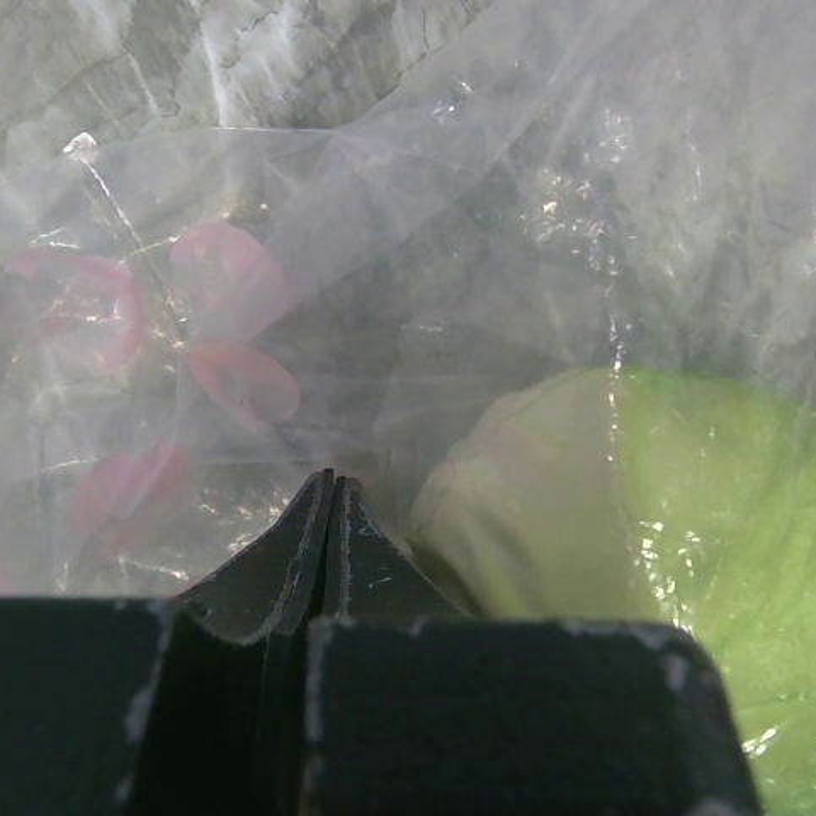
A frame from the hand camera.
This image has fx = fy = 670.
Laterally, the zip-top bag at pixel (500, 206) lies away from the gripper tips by 3.7 centimetres to the right.
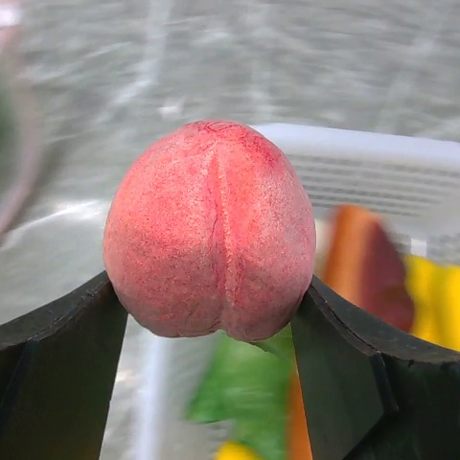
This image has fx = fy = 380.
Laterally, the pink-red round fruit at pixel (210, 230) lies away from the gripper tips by 0.2 centimetres to the right.
